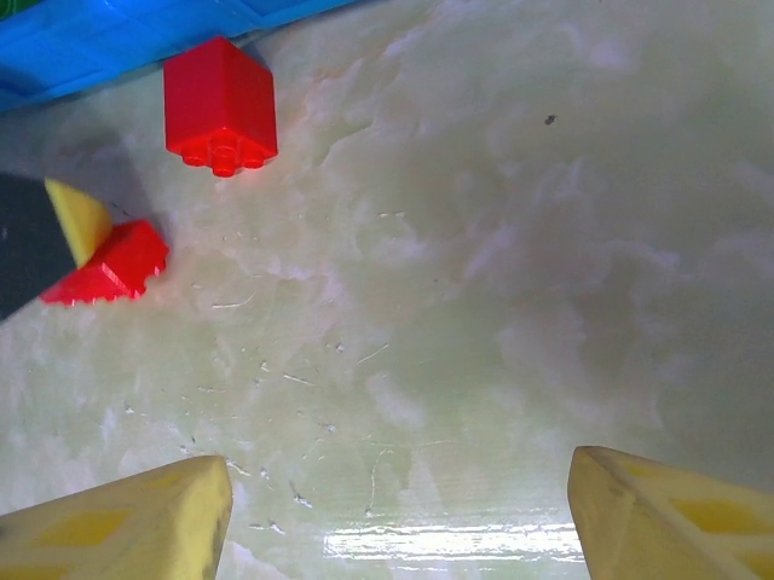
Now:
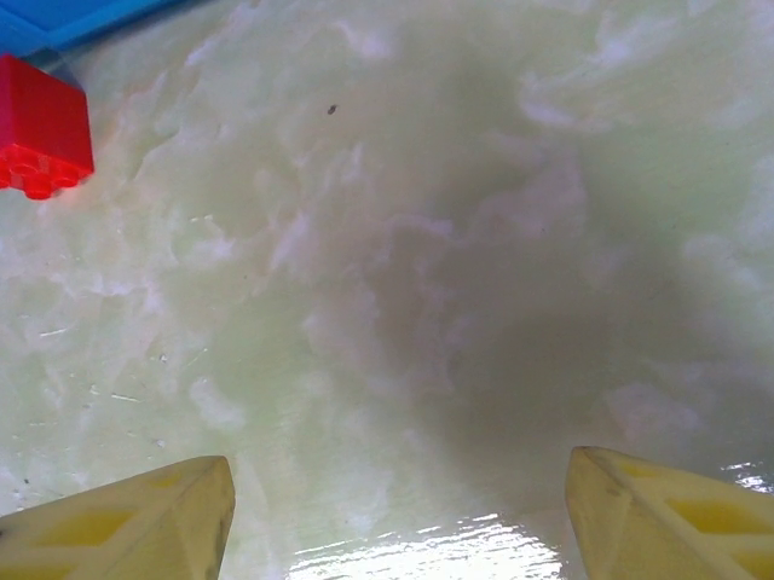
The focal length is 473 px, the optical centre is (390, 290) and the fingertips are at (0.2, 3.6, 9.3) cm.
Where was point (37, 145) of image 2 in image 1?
[239, 127]
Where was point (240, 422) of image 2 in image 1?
[418, 421]
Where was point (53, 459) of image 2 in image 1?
[220, 424]
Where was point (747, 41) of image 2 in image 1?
out of view
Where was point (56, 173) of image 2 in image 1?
[246, 154]
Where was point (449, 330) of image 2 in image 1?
[663, 366]
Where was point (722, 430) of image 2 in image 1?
out of view
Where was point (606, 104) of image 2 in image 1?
out of view
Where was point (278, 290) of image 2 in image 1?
[472, 299]
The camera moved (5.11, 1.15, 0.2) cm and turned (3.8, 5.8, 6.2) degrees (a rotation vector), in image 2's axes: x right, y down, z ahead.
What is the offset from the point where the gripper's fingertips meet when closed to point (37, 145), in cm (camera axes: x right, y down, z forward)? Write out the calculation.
In image 1: (239, 127)
Lens distortion: small
With the camera's turn undone = (239, 127) rotated by (-3.8, -5.8, -6.2) degrees = (172, 176)
Disparity in x = 172 - 37 = 135 px
Pixels from centre = 172 - 390 = -218 px
Depth = (focal length × move right - pixels from centre × move ahead) / disparity = (473 × 5.11 - (-218) × 0.2) / 135 = (2417.03 - (-43.6)) / 135 = 2460.63 / 135 = 18.2 cm
Right of the camera ≈ -13.8 cm
Down from the camera ≈ -5.7 cm
From the fingertips = (right, down, depth) - fingertips = (-13.8, -5.7, 18.2) - (0.2, 3.6, 9.3) = (-14.0, -9.3, 8.9) cm
If I closed now, would that point be between the fingertips? no
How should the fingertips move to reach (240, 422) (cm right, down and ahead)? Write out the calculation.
In image 1: (418, 421)
Lens distortion: small
With the camera's turn undone = (418, 421) rotated by (-3.8, -5.8, -6.2) degrees = (386, 454)
Disparity in x = 386 - 240 = 146 px
Pixels from centre = 386 - 390 = -4 px
Depth = (focal length × move right - pixels from centre × move ahead) / disparity = (473 × 5.11 - (-4) × 0.2) / 146 = (2417.03 - (-0.8)) / 146 = 2417.83 / 146 = 16.6 cm
Right of the camera = (x - centre x) × depth / focal length = (240 - 390) × 16.6 / 473 = -5.3 cm
Down from the camera = (y - centre y) × depth / focal length = (422 - 290) × 16.6 / 473 = 4.6 cm
From the fingertips = (right, down, depth) - fingertips = (-5.3, 4.6, 16.6) - (0.2, 3.6, 9.3) = (-5.5, 1.0, 7.3) cm
If I closed now, would that point be between the fingertips? no
